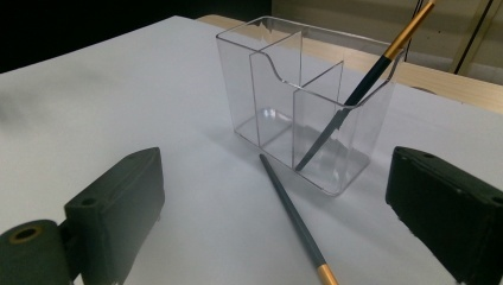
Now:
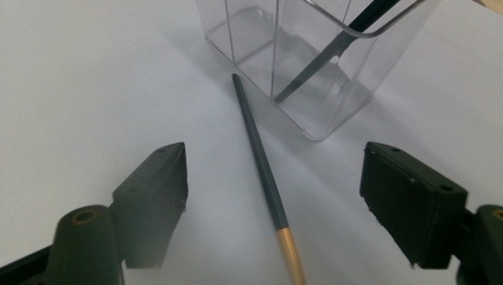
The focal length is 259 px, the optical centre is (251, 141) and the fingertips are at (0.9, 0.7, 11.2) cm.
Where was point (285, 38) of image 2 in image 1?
[299, 128]
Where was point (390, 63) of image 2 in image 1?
[374, 131]
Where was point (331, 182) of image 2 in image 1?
[354, 226]
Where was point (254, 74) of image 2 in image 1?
[277, 153]
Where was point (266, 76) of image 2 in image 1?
[287, 153]
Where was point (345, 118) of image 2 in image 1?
[353, 176]
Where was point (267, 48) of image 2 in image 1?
[284, 133]
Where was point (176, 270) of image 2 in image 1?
out of view
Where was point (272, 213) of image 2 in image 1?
[310, 254]
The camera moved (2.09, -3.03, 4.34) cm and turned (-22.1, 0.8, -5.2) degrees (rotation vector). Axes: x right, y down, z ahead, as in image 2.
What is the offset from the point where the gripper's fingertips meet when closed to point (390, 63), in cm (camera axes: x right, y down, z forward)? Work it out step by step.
Match in image 1: (374, 131)
Lens distortion: small
Without the rotation = (374, 131) rotated by (22.1, -0.8, 5.2) degrees = (385, 37)
Parallax in y = 37 - 63 = -26 px
Pixels from centre = 37 - 141 = -104 px
Depth = (focal length · move down - pixels from centre · move ahead) / parallax = (259 · (-3.03) - (-104) · 4.34) / (-26) = (-784.77 - (-451.36)) / (-26) = -333.41 / (-26) = 12.8 cm
Right of the camera = (x - centre x) · depth / focal length = (390 - 251) · 12.8 / 259 = 6.9 cm
Down from the camera = (y - centre y) · depth / focal length = (63 - 141) · 12.8 / 259 = -3.9 cm
From the fingertips = (right, down, depth) - fingertips = (6.9, -3.9, 12.8) - (0.9, 0.7, 11.2) = (6.0, -4.6, 1.6) cm
Between the fingers? no
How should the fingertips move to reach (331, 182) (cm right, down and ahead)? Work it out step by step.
Match in image 1: (354, 226)
Lens distortion: small
Without the rotation = (354, 226) rotated by (22.1, -0.8, 5.2) degrees = (341, 131)
Parallax in y = 131 - 182 = -51 px
Pixels from centre = 131 - 141 = -10 px
Depth = (focal length · move down - pixels from centre · move ahead) / parallax = (259 · (-3.03) - (-10) · 4.34) / (-51) = (-784.77 - (-43.4)) / (-51) = -741.37 / (-51) = 14.5 cm
Right of the camera = (x - centre x) · depth / focal length = (331 - 251) · 14.5 / 259 = 4.5 cm
Down from the camera = (y - centre y) · depth / focal length = (182 - 141) · 14.5 / 259 = 2.3 cm
From the fingertips = (right, down, depth) - fingertips = (4.5, 2.3, 14.5) - (0.9, 0.7, 11.2) = (3.6, 1.6, 3.3) cm
Between the fingers? no
